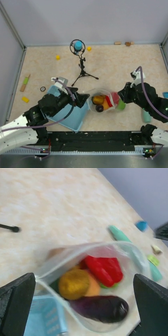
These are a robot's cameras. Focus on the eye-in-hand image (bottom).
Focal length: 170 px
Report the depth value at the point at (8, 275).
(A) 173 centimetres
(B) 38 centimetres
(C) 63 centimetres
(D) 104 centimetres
(B) 38 centimetres

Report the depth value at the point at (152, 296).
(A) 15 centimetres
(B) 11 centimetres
(B) 11 centimetres

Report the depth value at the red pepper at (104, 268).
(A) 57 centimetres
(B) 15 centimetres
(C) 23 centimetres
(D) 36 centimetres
(D) 36 centimetres

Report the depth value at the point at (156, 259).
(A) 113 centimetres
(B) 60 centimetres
(B) 60 centimetres

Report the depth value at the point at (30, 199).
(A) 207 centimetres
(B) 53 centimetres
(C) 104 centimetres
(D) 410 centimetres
(B) 53 centimetres

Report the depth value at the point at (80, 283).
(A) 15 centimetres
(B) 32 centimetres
(B) 32 centimetres

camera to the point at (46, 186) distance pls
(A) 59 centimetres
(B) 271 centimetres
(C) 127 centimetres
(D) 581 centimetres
(A) 59 centimetres

